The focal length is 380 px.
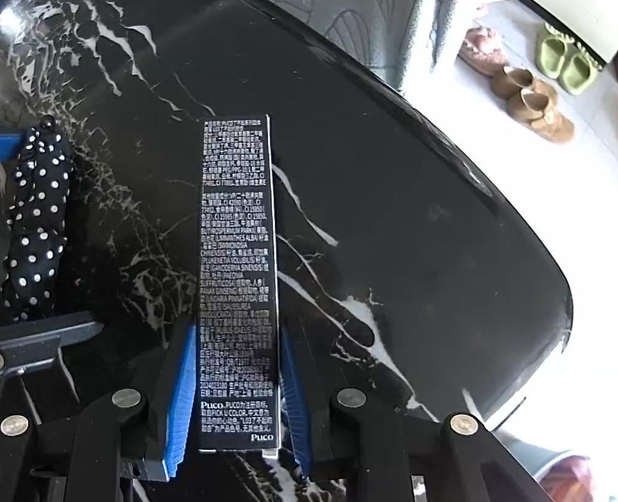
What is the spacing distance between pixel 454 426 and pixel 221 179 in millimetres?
105

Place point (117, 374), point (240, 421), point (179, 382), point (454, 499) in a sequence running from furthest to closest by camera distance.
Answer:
point (117, 374) > point (240, 421) > point (179, 382) > point (454, 499)

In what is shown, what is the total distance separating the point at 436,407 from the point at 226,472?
0.262ft

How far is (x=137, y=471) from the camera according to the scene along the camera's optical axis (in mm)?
63

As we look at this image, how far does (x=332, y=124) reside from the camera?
0.505 feet

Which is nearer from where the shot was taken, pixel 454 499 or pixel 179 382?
pixel 454 499

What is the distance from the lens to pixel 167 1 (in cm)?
18.6

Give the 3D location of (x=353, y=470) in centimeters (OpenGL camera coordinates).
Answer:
(1.1, -4.4, -6.7)

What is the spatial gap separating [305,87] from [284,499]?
0.171 meters

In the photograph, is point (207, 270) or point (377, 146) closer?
point (207, 270)

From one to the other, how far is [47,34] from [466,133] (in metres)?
1.020

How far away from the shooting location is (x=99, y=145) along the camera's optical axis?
0.160 metres

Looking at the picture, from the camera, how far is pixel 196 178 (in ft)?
0.496

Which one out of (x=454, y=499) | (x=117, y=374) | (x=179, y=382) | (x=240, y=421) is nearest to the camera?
(x=454, y=499)

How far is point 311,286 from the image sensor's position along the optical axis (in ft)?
0.451

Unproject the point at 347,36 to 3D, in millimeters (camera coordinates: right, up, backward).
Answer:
(45, 201, -317)

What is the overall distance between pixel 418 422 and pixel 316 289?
0.067 meters

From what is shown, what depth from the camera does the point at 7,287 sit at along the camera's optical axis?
0.114 meters

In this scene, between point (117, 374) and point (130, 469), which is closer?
point (130, 469)

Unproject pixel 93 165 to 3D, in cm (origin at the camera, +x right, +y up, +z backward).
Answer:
(-10.3, 4.1, -15.7)

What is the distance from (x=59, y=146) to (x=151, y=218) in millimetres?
62

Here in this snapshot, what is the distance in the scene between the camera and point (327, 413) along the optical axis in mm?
79

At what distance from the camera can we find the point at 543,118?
2.887 ft
